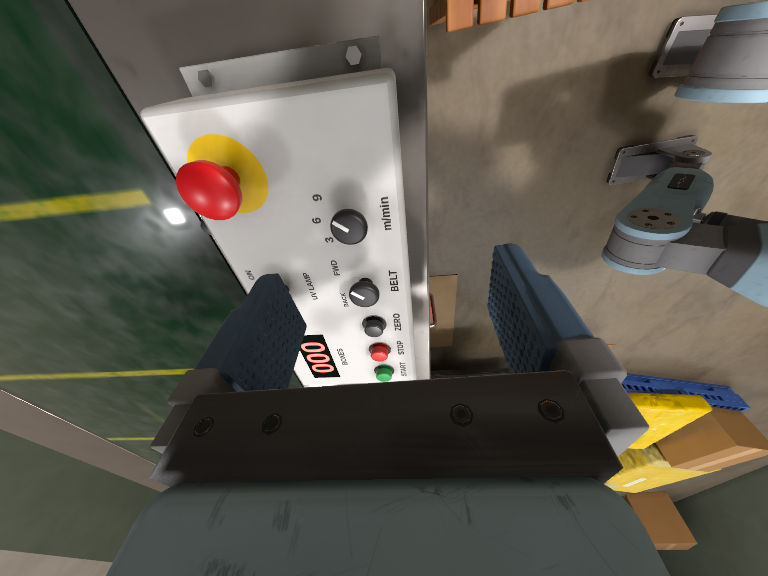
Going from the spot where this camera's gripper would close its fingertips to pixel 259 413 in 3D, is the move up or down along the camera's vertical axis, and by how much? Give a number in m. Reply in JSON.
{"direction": "down", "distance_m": 0.029}

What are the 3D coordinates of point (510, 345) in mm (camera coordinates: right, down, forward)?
(49, 22, 105)

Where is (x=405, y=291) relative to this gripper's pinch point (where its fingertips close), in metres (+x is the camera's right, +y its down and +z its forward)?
(0.021, 0.002, 0.156)

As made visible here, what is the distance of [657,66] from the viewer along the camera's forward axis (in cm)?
76.4

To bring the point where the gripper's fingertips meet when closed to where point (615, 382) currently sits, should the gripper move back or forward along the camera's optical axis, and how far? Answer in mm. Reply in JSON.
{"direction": "back", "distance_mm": 67}

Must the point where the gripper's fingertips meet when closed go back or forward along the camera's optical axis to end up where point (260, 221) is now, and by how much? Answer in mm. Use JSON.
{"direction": "forward", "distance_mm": 107}

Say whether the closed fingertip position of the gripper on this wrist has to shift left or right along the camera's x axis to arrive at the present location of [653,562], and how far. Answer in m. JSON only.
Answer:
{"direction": "right", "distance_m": 0.037}

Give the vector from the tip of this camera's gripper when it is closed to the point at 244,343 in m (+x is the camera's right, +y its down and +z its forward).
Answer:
(-0.051, 0.018, -0.035)

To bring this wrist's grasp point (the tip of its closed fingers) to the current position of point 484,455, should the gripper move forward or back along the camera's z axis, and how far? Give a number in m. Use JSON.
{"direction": "back", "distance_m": 0.080}

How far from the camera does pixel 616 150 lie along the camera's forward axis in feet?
3.048

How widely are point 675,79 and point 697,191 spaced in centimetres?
41.4

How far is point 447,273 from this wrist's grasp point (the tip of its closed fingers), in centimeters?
121.4

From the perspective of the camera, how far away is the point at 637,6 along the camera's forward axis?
0.705 meters

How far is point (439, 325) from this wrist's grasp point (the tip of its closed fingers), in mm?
1463

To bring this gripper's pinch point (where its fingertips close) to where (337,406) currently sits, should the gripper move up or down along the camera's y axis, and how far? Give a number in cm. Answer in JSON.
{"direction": "down", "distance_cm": 2.6}

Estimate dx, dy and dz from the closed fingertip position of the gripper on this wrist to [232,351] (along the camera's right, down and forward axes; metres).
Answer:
(-0.053, 0.020, -0.038)

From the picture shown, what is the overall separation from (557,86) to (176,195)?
1044 millimetres

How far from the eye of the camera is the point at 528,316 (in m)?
0.084

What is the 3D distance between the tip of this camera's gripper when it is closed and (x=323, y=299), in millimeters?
182

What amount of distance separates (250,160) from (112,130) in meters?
0.164
